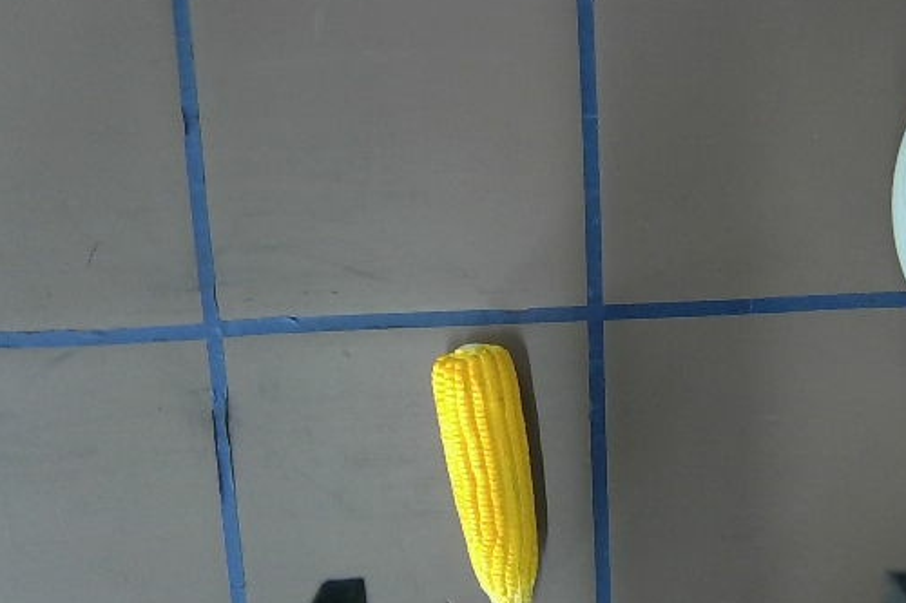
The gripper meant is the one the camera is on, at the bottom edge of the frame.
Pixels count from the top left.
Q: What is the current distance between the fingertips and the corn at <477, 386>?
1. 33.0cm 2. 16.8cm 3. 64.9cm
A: 1
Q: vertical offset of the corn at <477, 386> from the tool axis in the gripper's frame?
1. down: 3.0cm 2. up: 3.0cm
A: 1
